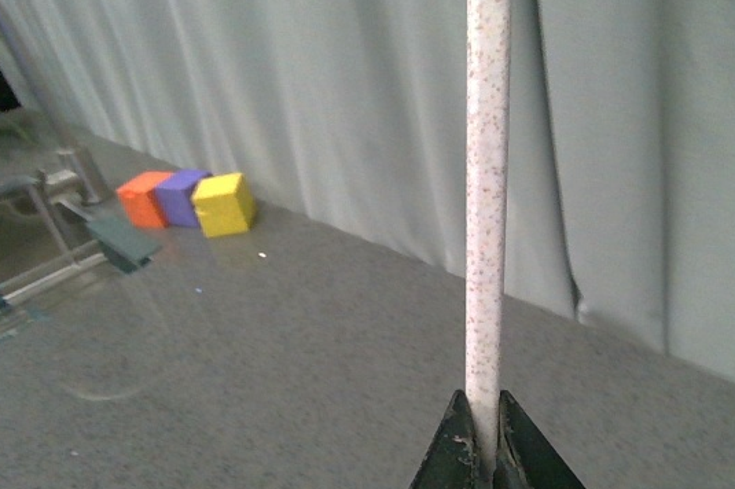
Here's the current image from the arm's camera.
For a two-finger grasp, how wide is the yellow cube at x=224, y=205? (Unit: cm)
7.5

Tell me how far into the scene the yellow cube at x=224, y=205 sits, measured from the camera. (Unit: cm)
74.0

